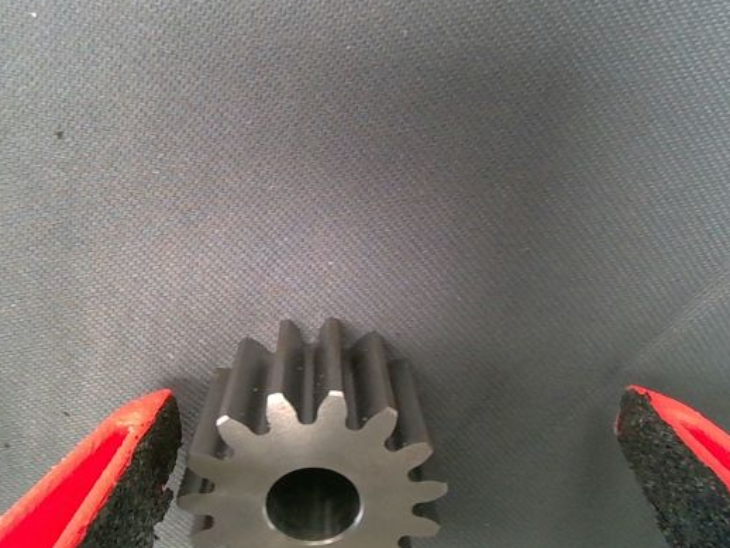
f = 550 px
planetary gear pixel = <313, 496>
farther item, pixel <571, 506> vs the dark mat at <458, 145> = Pixel <571, 506>.
sensor-to-pixel <510, 47> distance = 87 millimeters.
